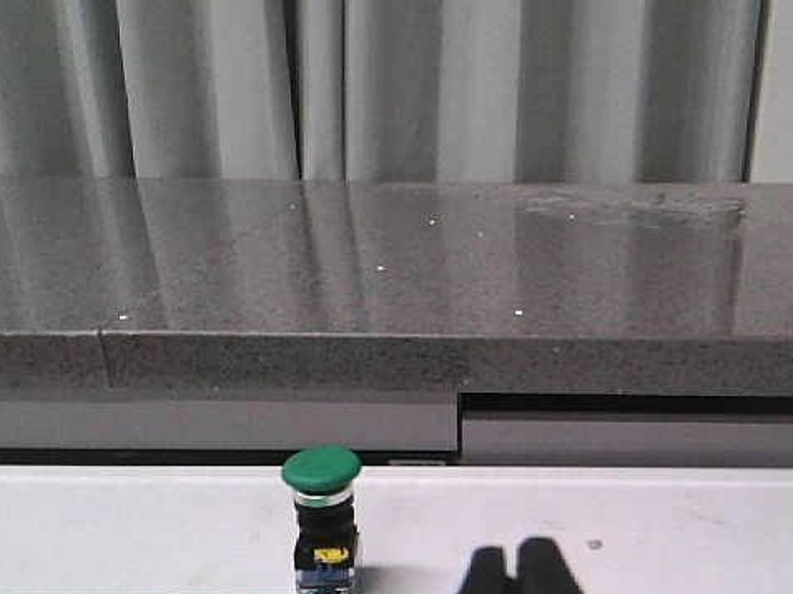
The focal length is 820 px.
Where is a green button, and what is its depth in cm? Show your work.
Location: (321, 470)
Edges: (283, 470), (359, 470)
Size in pixels = 359 - 283 = 76 px
Actual size ≈ 3.7 cm
Distance from the camera = focal length · actual size / size in pixels = 820 · 3.7 / 76 = 39.9 cm
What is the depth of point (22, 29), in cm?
105.2
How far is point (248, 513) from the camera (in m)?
0.509
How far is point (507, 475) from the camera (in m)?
0.552
